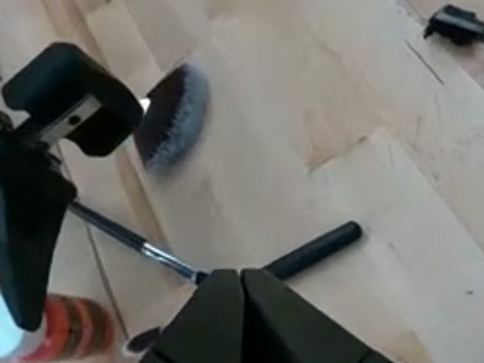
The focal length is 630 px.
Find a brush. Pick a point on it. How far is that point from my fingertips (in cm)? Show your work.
Where the fingertips would meet: pixel (241, 294), depth ~ 11.0 cm
Brush: pixel (174, 106), depth ~ 37.4 cm
Ahead = object depth - fingertip depth = 37.4 - 11.0 = 26.4 cm
Right of the fingertips ~ -1.5 cm
Down from the fingertips ~ -6.5 cm
Distance = sqrt(ahead**2 + right**2 + down**2) = sqrt(26.4**2 + (-1.5)**2 + (-6.5)**2) = 27.2 cm
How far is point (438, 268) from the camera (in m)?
0.279
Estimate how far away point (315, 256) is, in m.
0.304
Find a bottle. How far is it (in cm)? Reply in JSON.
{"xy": [71, 336], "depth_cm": 31.5}
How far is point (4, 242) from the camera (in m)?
0.260
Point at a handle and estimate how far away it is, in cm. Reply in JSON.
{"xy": [336, 239], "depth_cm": 30.1}
